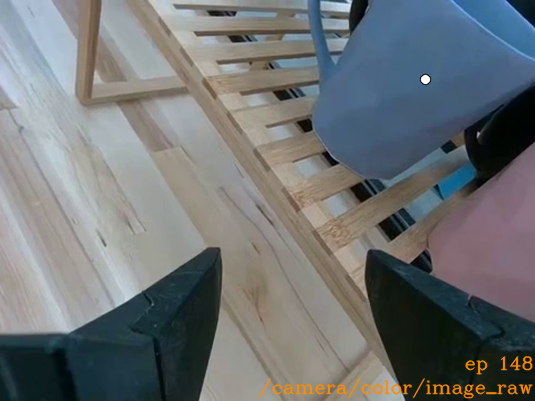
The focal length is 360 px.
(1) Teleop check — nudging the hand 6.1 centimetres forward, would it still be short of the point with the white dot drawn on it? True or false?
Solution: True
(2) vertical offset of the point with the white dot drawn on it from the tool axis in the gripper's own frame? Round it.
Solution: Up: 5 centimetres
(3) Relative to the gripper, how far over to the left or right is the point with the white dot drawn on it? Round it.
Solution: Right: 6 centimetres
